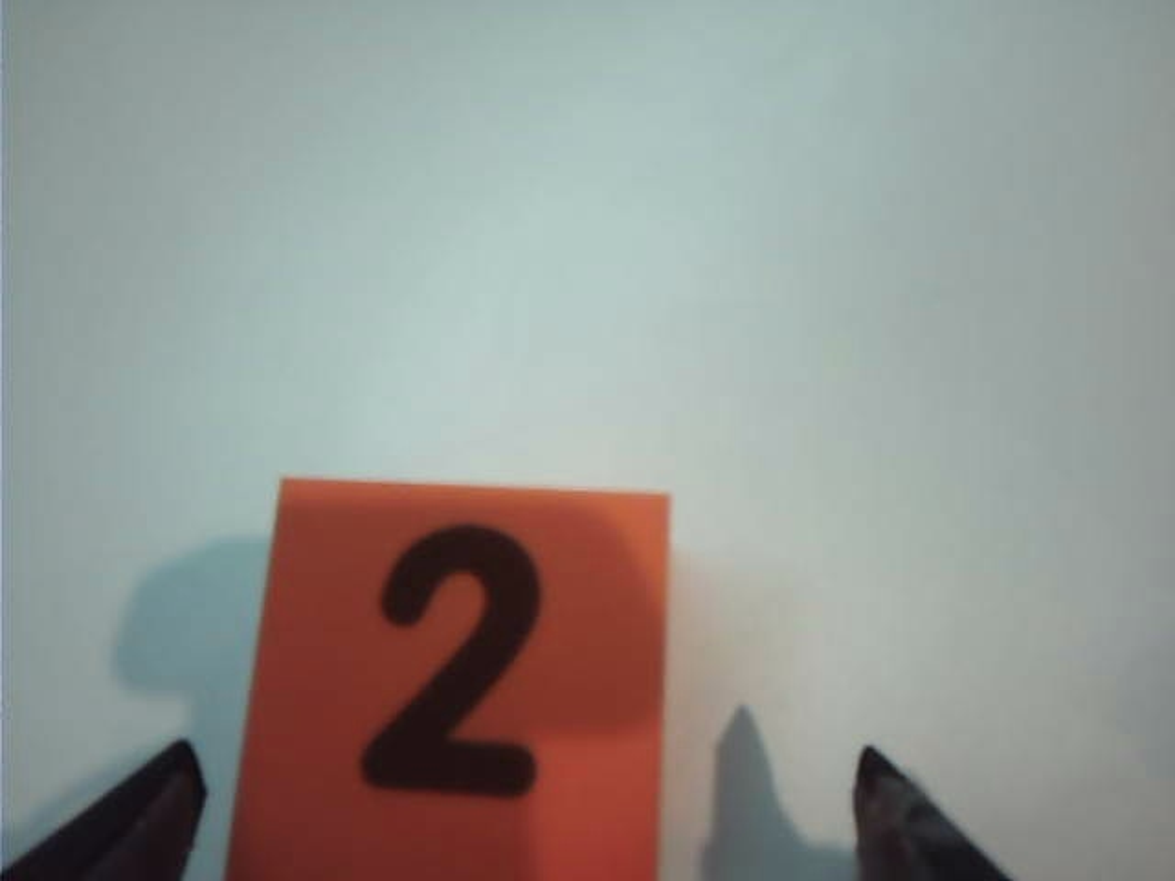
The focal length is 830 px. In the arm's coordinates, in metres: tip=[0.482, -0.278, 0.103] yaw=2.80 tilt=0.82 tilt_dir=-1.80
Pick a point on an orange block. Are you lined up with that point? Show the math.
Orange block: at (454, 707)
Where the gripper would land if it went straight down: (527, 774)
Offset right in the image ~ -0.009 m
Offset up in the image ~ 0.007 m
Image right, in the arm's axes = (cos(yaw), sin(yaw)) = (cos(2.80), sin(2.80)) = (-0.942, 0.335)
Image up, in the arm's axes = (-sin(yaw), cos(yaw)) = (-0.335, -0.942)
Move = offset right * image right + offset up * image up = -0.009 * (-0.942, 0.335) + 0.007 * (-0.335, -0.942) = (0.006, -0.010) m
Target = tip + move = (0.482, -0.278) + (0.006, -0.010) = (0.488, -0.288) m
Distance to move = sqrt(0.006**2 + (-0.010)**2) = 0.012 m
Lined up (within 0.02 m)? 0.012 < 0.02, so yes
